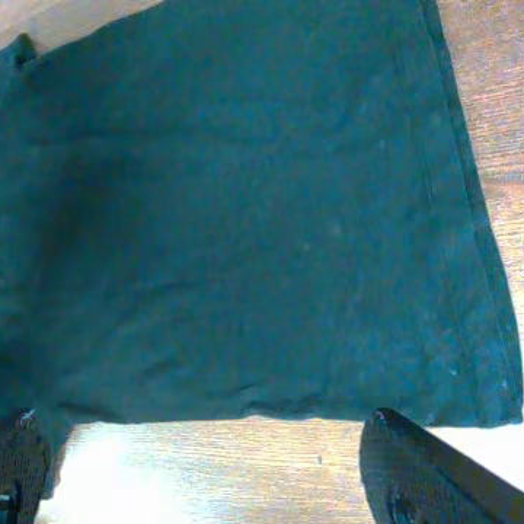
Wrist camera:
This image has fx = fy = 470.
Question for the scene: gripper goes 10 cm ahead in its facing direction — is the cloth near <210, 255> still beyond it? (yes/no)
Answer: yes
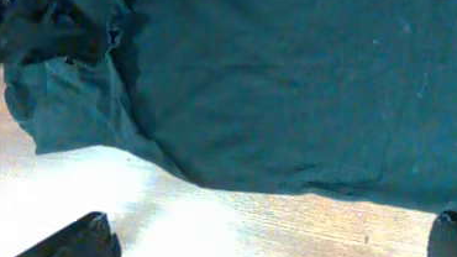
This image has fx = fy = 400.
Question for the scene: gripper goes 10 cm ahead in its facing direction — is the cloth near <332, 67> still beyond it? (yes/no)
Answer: yes
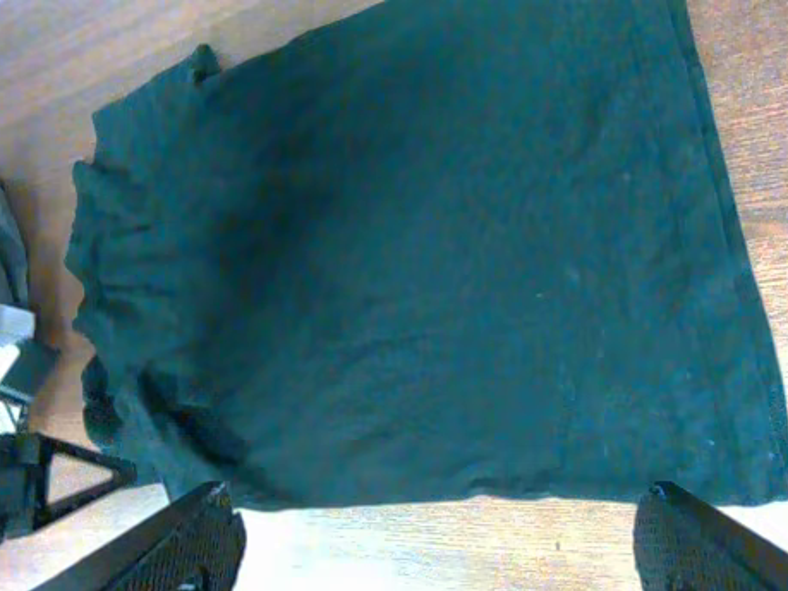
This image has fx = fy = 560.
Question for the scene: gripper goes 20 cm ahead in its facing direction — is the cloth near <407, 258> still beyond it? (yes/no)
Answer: yes
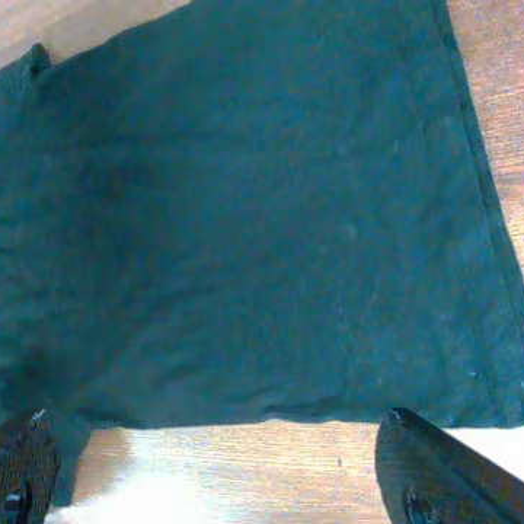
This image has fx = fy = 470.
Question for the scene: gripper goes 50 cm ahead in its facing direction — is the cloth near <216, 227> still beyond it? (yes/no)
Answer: no
